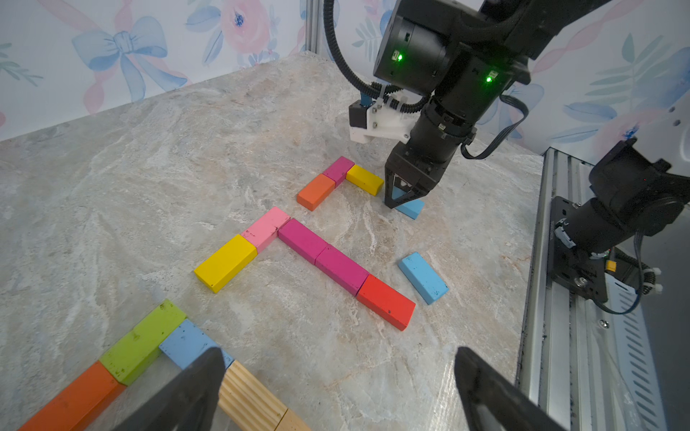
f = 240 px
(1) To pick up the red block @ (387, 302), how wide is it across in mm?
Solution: 31
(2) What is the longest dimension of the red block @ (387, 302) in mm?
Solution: 60
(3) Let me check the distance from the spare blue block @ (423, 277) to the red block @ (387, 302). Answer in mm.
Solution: 60
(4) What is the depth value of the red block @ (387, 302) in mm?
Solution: 265
